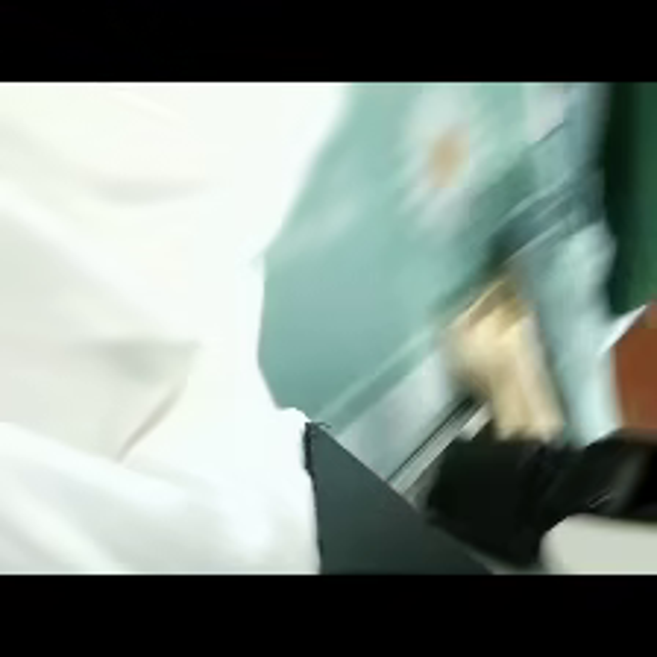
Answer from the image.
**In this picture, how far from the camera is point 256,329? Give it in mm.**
approx. 427 millimetres

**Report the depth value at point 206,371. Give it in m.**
approx. 0.396 metres

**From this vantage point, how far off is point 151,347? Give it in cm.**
approx. 36.9 centimetres

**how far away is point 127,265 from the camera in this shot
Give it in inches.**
approx. 14.1 inches

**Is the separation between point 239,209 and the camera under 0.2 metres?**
no

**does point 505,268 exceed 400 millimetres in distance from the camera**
yes

